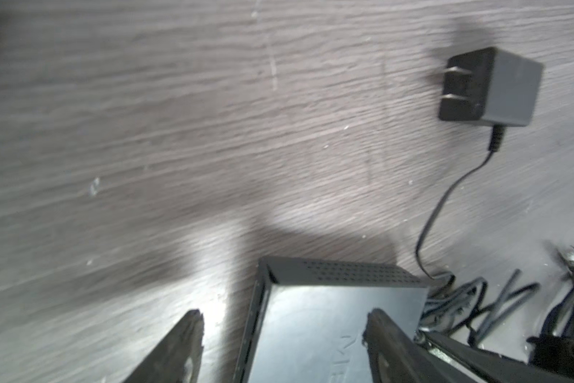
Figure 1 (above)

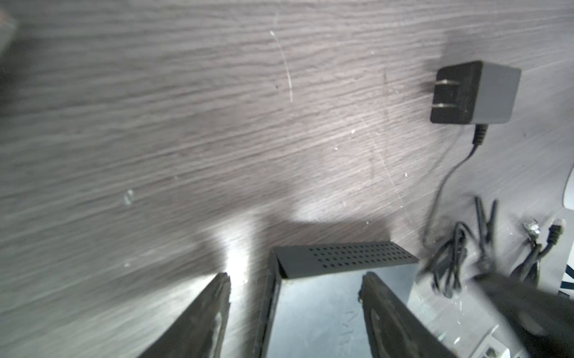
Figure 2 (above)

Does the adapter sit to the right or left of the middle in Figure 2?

right

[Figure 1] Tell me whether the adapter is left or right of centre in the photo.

right

